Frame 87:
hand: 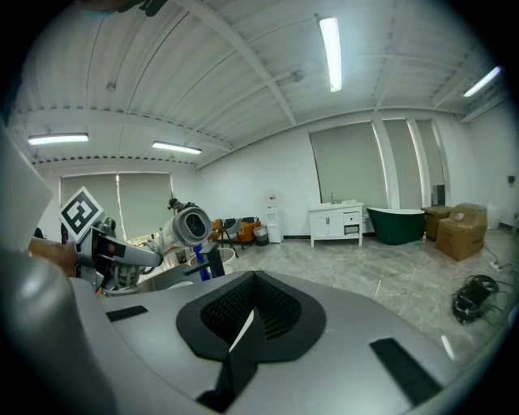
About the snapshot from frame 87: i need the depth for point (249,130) Around 9 feet.
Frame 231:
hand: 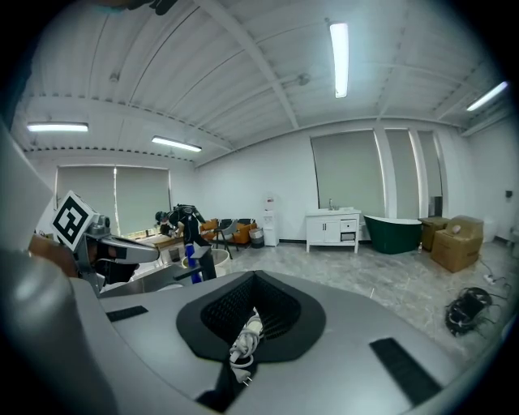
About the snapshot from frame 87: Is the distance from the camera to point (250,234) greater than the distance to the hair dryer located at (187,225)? Yes
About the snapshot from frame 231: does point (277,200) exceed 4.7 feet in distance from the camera Yes
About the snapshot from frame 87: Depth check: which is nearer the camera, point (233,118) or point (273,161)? Point (233,118), by the look of it.
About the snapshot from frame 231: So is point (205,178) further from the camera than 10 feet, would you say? Yes
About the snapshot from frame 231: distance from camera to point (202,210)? Somewhere near 14 feet.
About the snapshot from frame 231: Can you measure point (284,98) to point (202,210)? They're about 13 feet apart.
